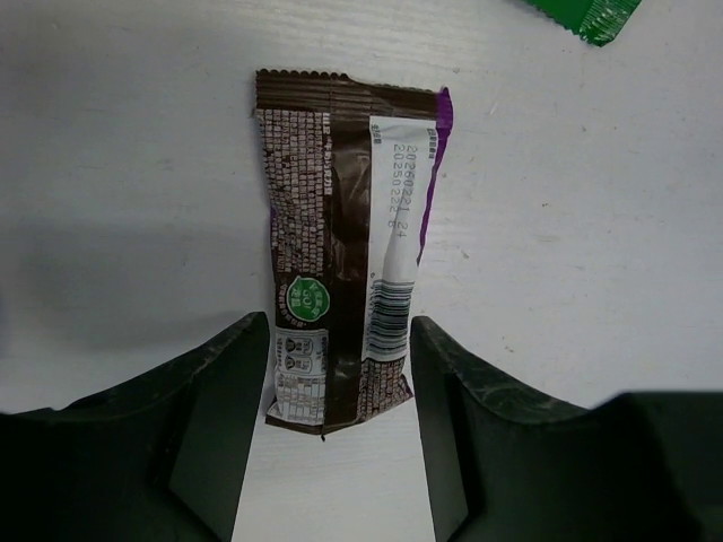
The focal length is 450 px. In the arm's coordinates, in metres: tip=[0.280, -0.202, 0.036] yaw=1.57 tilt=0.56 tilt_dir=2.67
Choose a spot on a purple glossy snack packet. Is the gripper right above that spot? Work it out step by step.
Purple glossy snack packet: pixel (355, 149)
Spot straight below the gripper: (333, 319)
Error right in the image ≈ 0.008 m
Error up in the image ≈ 0.056 m
Image right, in the arm's axes = (cos(yaw), sin(yaw)) = (cos(1.57), sin(1.57)) = (0.001, 1.000)
Image up, in the arm's axes = (-sin(yaw), cos(yaw)) = (-1.000, 0.001)
Move = error right × image right + error up × image up = 0.008 × (0.001, 1.000) + 0.056 × (-1.000, 0.001) = (-0.056, 0.008) m
Goal = tip + move = (0.280, -0.202) + (-0.056, 0.008) = (0.224, -0.194) m
Length of the move = √((-0.056)² + 0.008²) = 0.057 m
Lined up (within 0.02 m)? 0.057 ≥ 0.02, so no
